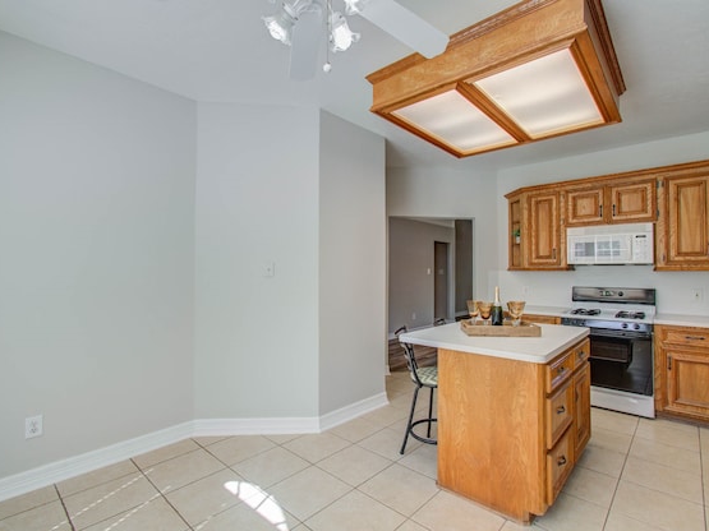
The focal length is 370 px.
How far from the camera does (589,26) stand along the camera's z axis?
1653 mm

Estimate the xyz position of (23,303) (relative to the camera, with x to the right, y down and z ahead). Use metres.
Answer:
(-1.92, 0.22, 2.23)

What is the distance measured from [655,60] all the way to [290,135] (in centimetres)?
252

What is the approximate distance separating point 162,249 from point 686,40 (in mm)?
3547

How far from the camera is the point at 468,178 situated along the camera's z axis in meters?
4.61

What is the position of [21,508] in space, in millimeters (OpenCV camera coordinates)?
(-1778, 1304, 2056)

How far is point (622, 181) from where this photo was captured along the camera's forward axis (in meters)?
3.37

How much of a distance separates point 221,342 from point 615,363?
3380mm

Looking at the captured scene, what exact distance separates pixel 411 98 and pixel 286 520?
7.97 ft

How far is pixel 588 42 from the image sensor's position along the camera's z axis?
5.38 feet

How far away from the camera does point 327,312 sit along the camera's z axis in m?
3.06

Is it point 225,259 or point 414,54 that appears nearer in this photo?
point 414,54

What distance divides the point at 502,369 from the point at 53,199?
2.81 meters

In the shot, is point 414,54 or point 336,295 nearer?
point 414,54

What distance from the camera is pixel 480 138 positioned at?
270cm

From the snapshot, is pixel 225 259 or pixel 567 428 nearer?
pixel 567 428

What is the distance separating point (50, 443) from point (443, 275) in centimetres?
734

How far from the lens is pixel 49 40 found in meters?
2.24

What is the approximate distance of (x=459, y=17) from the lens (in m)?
1.86

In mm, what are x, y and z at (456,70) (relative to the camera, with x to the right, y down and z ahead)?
(557, -1053, 1949)

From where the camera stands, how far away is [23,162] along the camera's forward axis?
2243mm
